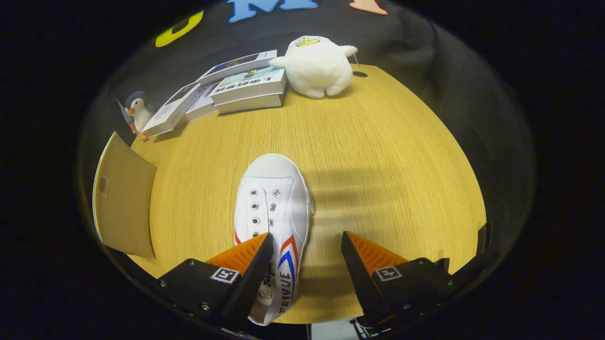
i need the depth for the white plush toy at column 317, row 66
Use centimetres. Close to 22.4 centimetres.
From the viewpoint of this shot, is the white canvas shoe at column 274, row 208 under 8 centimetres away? No
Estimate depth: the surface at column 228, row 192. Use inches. It's roughly 8.7 inches from the lens.
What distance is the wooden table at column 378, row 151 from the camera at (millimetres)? Approximately 232 millimetres.
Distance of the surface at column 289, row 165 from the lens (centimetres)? 17.6 centimetres, roughly.
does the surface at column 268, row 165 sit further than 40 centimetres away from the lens No
